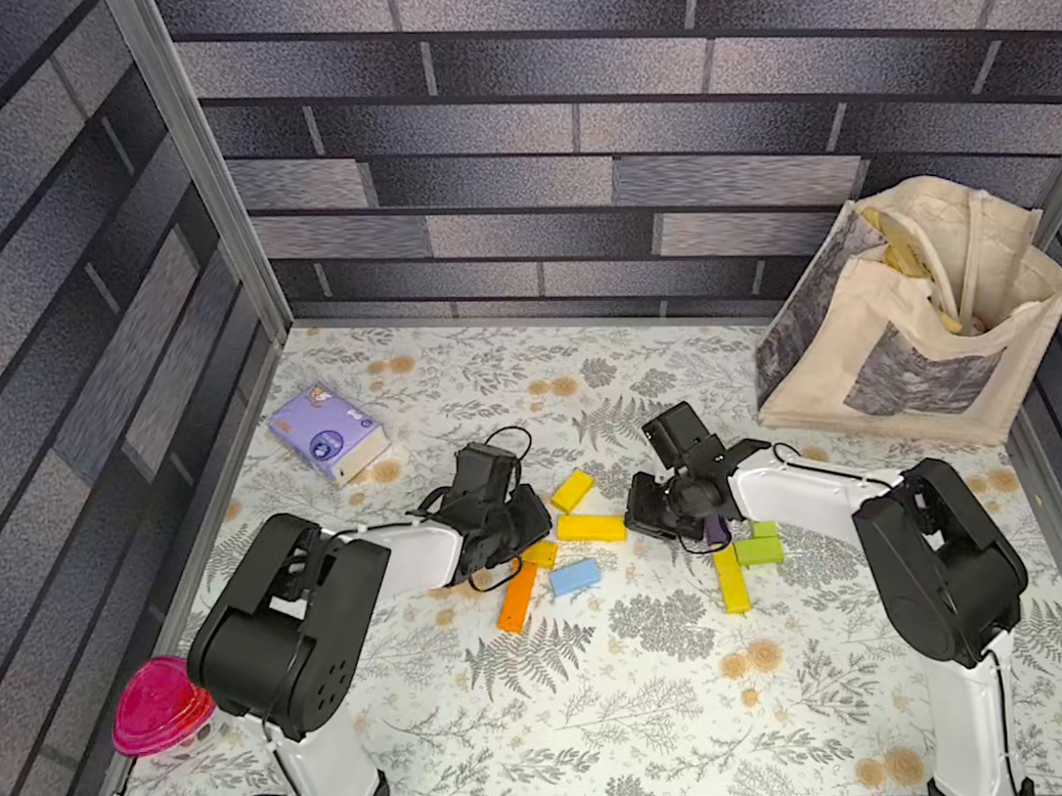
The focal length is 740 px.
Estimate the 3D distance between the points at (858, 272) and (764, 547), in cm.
37.0
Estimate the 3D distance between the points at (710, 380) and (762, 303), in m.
0.191
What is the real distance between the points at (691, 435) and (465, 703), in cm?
40.5
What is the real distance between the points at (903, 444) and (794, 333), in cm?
22.7
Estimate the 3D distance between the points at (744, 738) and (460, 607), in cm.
36.9
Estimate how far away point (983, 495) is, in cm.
103.2
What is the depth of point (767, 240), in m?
1.162
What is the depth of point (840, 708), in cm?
85.1
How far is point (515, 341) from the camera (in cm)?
121.6
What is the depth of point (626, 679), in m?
0.870
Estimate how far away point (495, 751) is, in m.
0.819
